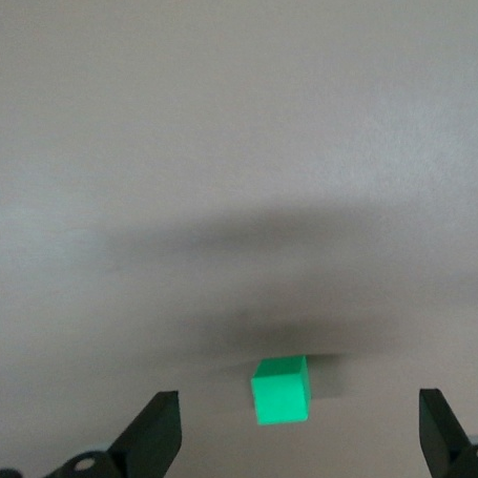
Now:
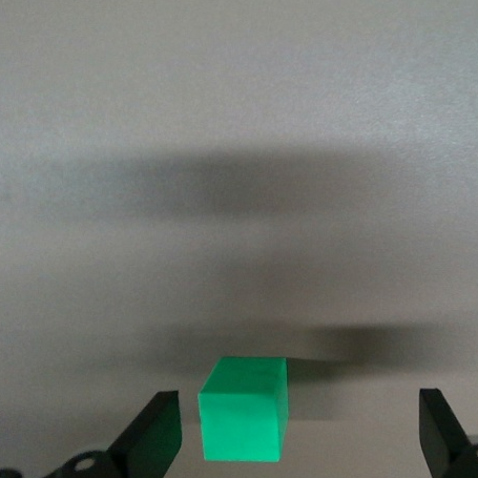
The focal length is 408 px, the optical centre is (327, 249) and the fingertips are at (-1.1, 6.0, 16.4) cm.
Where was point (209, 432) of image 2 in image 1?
[260, 403]
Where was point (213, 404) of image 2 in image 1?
[261, 385]
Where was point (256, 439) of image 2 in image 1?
[291, 407]
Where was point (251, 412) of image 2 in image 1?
[286, 390]
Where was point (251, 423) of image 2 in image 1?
[286, 397]
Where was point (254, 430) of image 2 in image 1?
[289, 401]
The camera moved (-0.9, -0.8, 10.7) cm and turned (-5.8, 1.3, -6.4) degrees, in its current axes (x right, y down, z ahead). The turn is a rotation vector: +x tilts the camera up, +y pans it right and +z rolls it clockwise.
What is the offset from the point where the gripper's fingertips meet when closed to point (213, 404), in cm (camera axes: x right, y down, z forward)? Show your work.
In image 1: (261, 385)
Lens distortion: small
With the camera's turn undone = (261, 385) rotated by (5.8, -1.3, 6.4) degrees = (241, 333)
Disparity in y = 333 - 404 = -71 px
Pixels from centre = 333 - 249 = 84 px
Depth = (focal length * move down - pixels from centre * move ahead) / disparity = (408 * (-0.8) - 84 * 10.7) / (-71) = (-326.4 - 898.8) / (-71) = -1225.2 / (-71) = 17.3 cm
Right of the camera = (x - centre x) * depth / focal length = (213 - 327) * 17.3 / 408 = -4.8 cm
Down from the camera = (y - centre y) * depth / focal length = (404 - 249) * 17.3 / 408 = 6.6 cm
From the fingertips = (right, down, depth) - fingertips = (-4.8, 6.6, 17.3) - (-1.1, 6.0, 16.4) = (-3.7, 0.6, 0.9) cm
Between the fingers? maybe
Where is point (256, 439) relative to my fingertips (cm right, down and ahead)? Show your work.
In image 1: (291, 407)
Lens distortion: small
With the camera's turn undone = (291, 407) rotated by (5.8, -1.3, 6.4) degrees = (268, 356)
Disparity in y = 356 - 439 = -83 px
Pixels from centre = 356 - 249 = 107 px
Depth = (focal length * move down - pixels from centre * move ahead) / disparity = (408 * (-0.8) - 107 * 10.7) / (-83) = (-326.4 - 1144.9) / (-83) = -1471.3 / (-83) = 17.7 cm
Right of the camera = (x - centre x) * depth / focal length = (256 - 327) * 17.7 / 408 = -3.1 cm
Down from the camera = (y - centre y) * depth / focal length = (439 - 249) * 17.7 / 408 = 8.2 cm
From the fingertips = (right, down, depth) - fingertips = (-3.1, 8.2, 17.7) - (-1.1, 6.0, 16.4) = (-2.0, 2.2, 1.3) cm
Between the fingers? no
